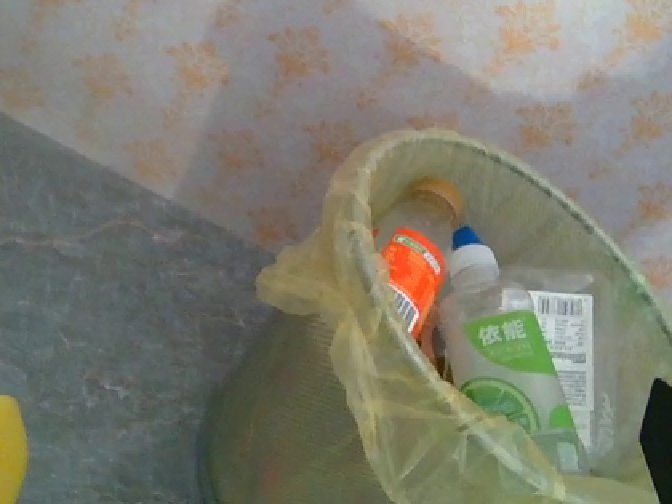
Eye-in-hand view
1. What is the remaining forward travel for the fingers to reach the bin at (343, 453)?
17.8 cm
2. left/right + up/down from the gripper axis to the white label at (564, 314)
right by 16.0 cm / down by 19.9 cm
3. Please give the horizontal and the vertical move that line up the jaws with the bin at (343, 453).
right by 0.7 cm / down by 21.7 cm
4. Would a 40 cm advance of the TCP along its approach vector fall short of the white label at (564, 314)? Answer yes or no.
no
